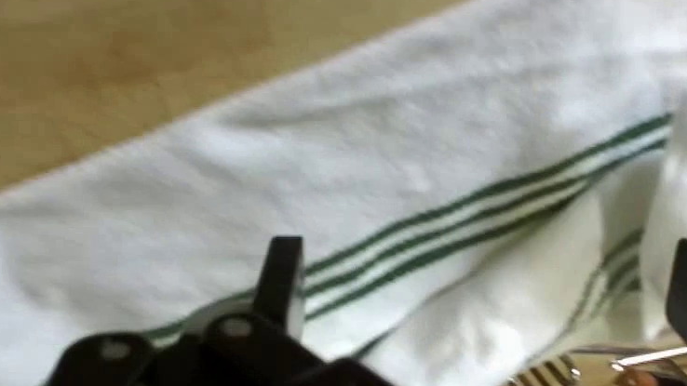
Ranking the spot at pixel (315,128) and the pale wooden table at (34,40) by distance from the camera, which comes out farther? spot at pixel (315,128)
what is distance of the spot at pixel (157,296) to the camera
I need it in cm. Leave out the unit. 24.5
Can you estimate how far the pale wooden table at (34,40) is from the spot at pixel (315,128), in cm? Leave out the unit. 8.3
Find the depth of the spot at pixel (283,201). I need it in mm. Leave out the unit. 233
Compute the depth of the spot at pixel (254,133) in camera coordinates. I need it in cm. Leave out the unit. 21.2
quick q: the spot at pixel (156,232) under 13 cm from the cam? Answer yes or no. No.
